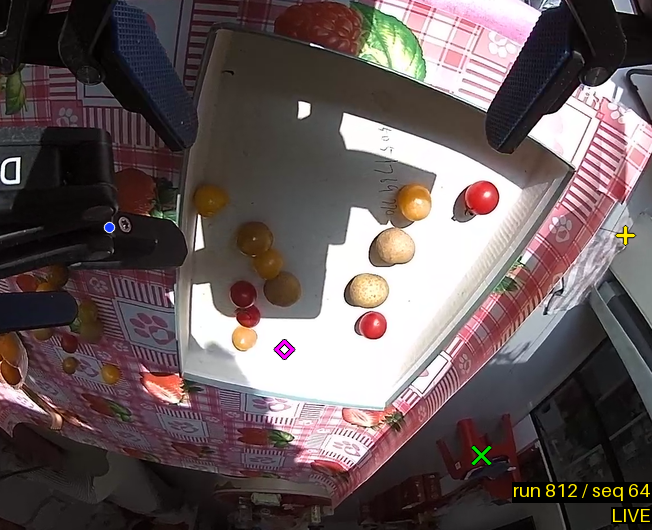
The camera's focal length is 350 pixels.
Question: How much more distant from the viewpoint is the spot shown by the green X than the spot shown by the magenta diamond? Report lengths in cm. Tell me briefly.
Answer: Looks like 133.1 cm.

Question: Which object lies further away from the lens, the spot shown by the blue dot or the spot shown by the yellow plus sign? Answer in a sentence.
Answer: The spot shown by the yellow plus sign is further away.

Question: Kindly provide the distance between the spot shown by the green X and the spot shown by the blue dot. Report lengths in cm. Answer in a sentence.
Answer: I get 213.3 cm.

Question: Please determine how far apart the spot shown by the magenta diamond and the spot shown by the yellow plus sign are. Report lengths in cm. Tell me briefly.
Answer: About 133.4 cm.

